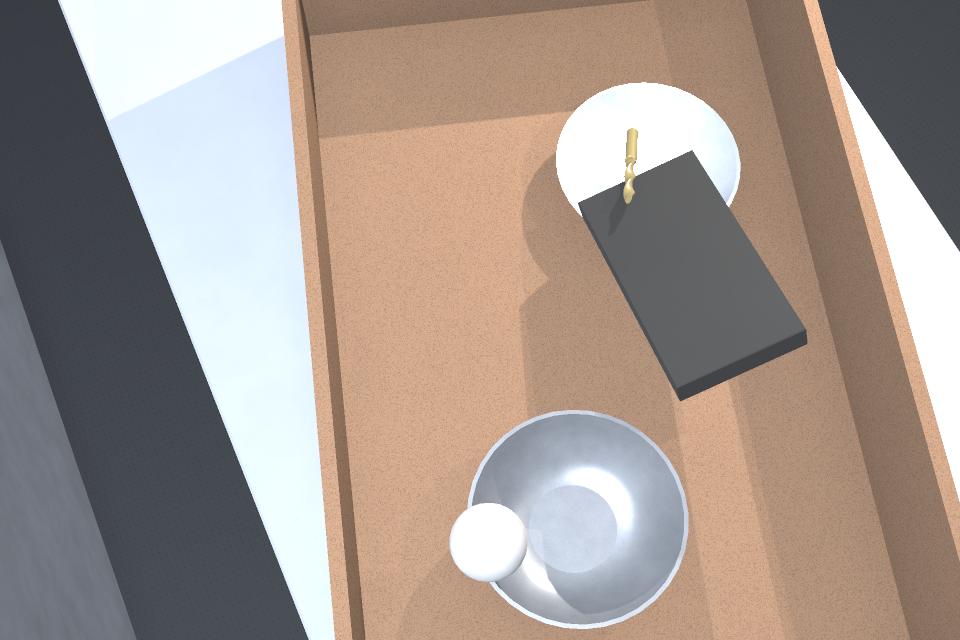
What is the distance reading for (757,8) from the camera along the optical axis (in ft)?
3.347

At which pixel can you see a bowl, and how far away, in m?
(586, 517), 0.874 m

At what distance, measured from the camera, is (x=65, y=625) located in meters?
1.324

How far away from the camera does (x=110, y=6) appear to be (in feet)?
3.430

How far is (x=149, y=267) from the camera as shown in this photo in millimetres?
1860

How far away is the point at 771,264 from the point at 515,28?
0.299 meters

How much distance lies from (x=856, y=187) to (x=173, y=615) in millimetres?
1178

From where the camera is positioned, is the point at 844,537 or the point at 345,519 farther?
the point at 844,537

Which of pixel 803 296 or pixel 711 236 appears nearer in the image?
pixel 711 236

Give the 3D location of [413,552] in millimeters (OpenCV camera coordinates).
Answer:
(-48, 167, 868)

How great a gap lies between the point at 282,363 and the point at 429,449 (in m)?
0.133

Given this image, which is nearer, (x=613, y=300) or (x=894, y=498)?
(x=894, y=498)

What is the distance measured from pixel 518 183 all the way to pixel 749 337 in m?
0.253

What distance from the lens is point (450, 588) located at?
2.816 ft

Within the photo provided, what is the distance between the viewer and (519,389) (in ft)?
3.000

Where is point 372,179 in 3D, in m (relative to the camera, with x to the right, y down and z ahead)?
(-0.087, -0.114, 0.981)

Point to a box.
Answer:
[691,276]

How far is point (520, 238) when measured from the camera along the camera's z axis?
3.155ft

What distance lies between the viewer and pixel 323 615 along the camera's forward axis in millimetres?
854
